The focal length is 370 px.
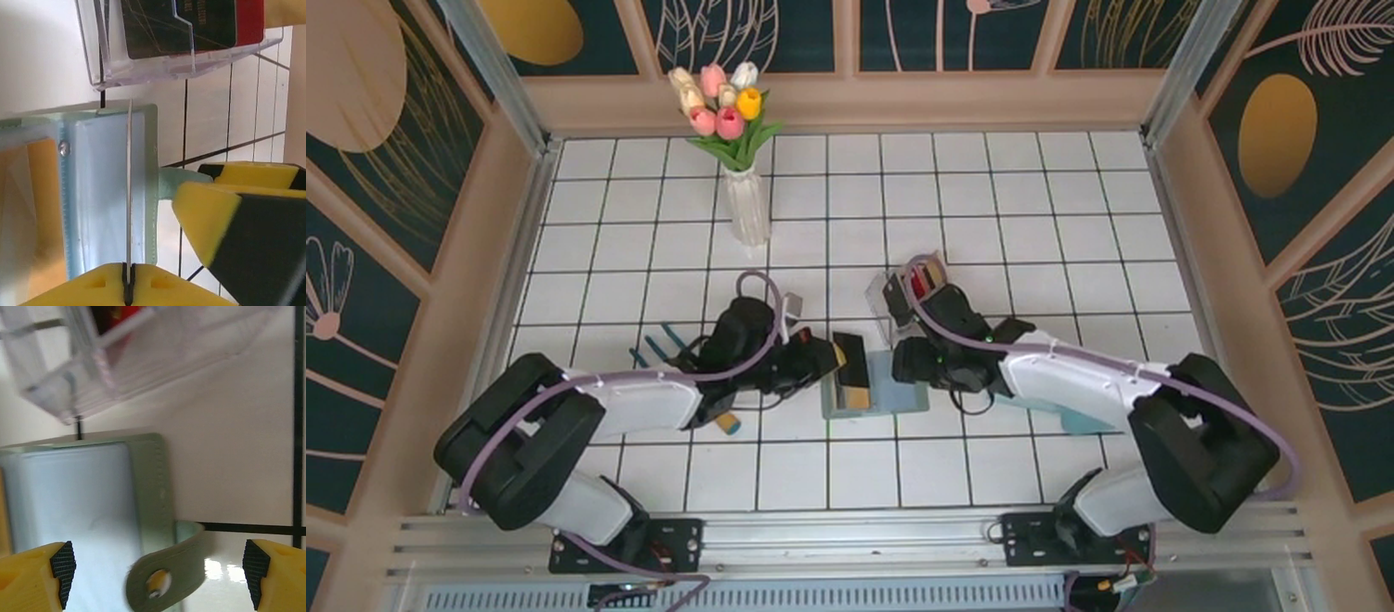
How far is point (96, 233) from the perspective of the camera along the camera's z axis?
0.581 ft

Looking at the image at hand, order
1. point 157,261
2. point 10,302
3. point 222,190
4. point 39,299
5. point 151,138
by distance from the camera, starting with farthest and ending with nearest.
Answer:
point 157,261 > point 151,138 > point 222,190 > point 10,302 > point 39,299

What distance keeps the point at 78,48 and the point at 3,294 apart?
0.107m

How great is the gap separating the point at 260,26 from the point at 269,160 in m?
0.362

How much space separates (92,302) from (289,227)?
0.102m

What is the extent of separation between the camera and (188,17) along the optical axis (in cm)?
17.6

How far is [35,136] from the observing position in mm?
140

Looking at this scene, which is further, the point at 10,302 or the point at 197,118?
the point at 197,118

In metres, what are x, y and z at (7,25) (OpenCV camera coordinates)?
(-0.053, -0.047, 0.130)

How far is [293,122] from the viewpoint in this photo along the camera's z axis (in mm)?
657

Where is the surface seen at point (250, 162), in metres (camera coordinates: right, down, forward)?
(0.065, 0.007, 0.253)

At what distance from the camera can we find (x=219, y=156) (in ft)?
1.136

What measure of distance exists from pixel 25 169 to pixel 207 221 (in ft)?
0.265

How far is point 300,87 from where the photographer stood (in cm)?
64.5

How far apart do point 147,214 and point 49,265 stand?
0.088 meters

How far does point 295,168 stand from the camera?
0.768 feet

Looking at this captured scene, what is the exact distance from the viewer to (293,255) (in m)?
0.149

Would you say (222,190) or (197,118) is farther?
(197,118)

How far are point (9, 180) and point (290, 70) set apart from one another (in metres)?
0.614

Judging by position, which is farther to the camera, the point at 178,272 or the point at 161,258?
the point at 178,272

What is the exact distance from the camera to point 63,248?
15.3cm

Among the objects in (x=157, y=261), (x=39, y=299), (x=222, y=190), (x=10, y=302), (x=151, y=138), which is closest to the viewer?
(x=39, y=299)

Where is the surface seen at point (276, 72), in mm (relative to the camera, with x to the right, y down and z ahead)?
(173, -113, 528)
